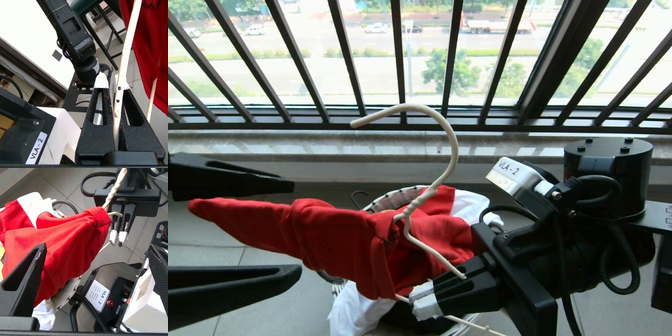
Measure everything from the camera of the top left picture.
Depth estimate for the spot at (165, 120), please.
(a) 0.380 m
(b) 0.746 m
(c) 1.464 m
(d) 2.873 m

(b)

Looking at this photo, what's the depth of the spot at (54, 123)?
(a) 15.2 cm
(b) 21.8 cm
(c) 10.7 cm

(b)

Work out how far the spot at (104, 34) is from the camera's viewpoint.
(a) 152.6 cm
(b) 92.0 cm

(a)

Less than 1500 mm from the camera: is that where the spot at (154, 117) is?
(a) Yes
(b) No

(a)

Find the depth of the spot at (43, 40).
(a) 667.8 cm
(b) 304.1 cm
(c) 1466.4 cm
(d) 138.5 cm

(d)

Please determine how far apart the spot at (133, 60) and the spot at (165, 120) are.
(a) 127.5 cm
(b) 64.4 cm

(b)

